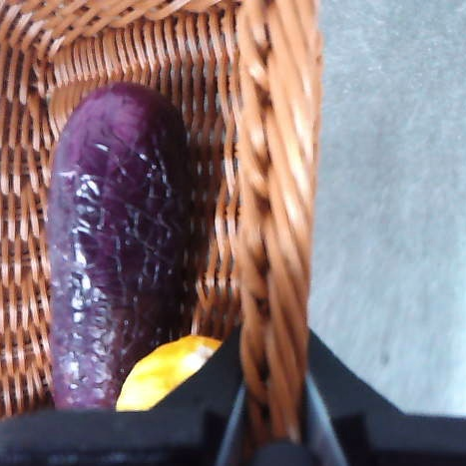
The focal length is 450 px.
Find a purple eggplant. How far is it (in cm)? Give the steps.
Location: (121, 180)
Edges: (49, 243), (183, 250)
Size in pixels = √((183 - 49)² + (250 - 243)²) = 134 px
Real size ≈ 4.7 cm
Distance = focal length · real size / size in pixels = 450 · 4.7 / 134 = 15.8 cm
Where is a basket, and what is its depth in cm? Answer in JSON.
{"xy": [49, 45], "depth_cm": 21.8}
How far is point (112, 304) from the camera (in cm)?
15.8
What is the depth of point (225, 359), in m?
0.099
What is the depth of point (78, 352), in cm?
15.9
